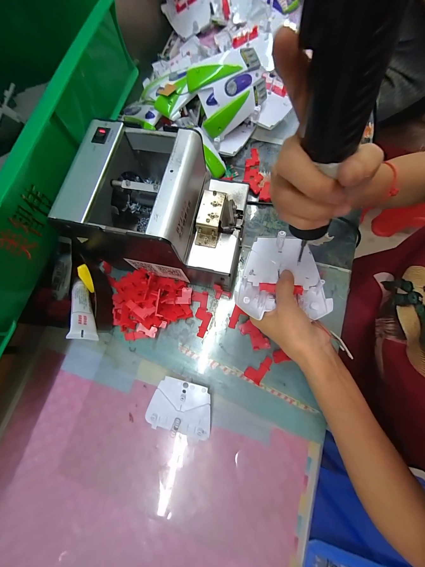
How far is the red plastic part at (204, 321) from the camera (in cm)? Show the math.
Edges: (206, 309), (197, 336)
Real size ≈ 4.0 cm
Apparent size = √((206 - 197)² + (336 - 309)²) = 28 px
Focal length ≈ 220 px
Depth = focal length × real size / apparent size = 220 × 4.0 / 28 = 31.4 cm
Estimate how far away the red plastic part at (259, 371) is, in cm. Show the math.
Edges: (268, 356), (251, 380)
Real size ≈ 4.0 cm
Apparent size = √((268 - 251)² + (380 - 356)²) = 29 px
Depth = focal length × real size / apparent size = 220 × 4.0 / 29 = 30.3 cm
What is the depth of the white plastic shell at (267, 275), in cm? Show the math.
Edges: (234, 300), (333, 300)
Real size ≈ 11.6 cm
Apparent size = 333 - 234 = 99 px
Depth = focal length × real size / apparent size = 220 × 11.6 / 99 = 25.8 cm
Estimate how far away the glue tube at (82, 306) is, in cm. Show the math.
Edges: (79, 279), (75, 339)
Real size ≈ 7.3 cm
Apparent size = √((79 - 75)² + (339 - 279)²) = 60 px
Depth = focal length × real size / apparent size = 220 × 7.3 / 60 = 26.8 cm
